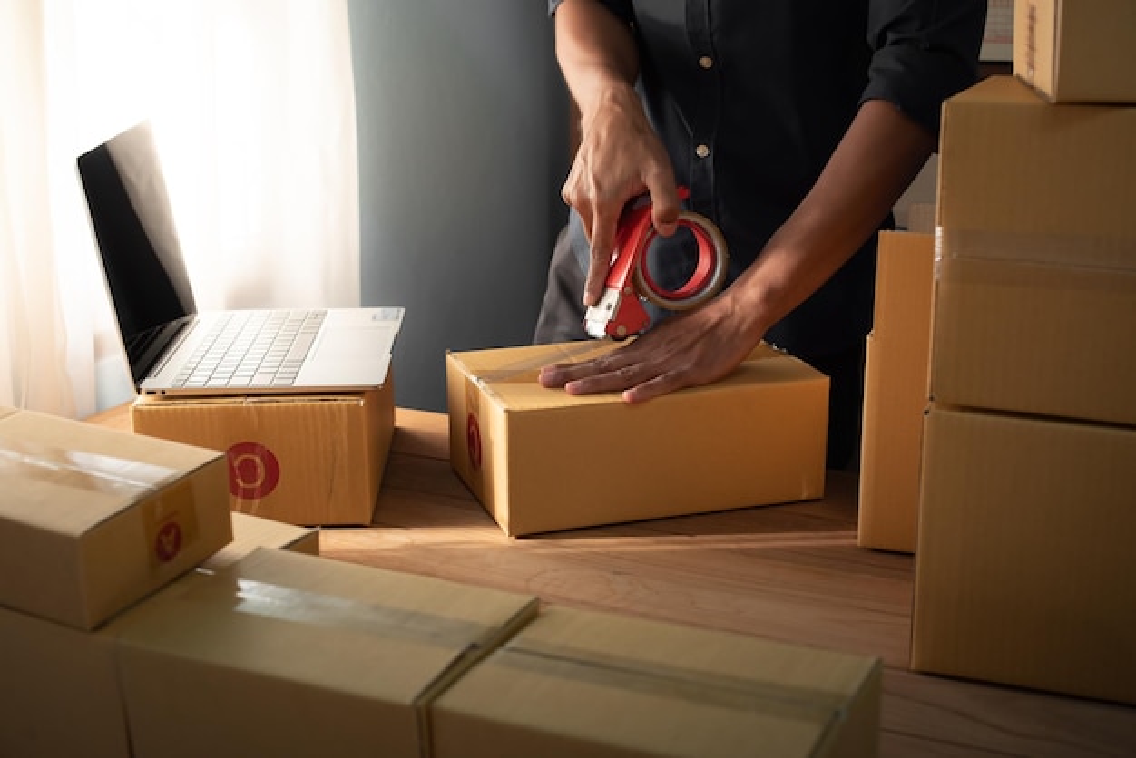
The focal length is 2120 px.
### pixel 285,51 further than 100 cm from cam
yep

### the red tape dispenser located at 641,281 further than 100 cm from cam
yep

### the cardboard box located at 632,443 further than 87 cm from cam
yep

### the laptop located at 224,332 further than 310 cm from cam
nope

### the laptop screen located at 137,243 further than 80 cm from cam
yep

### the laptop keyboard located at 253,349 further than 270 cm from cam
nope

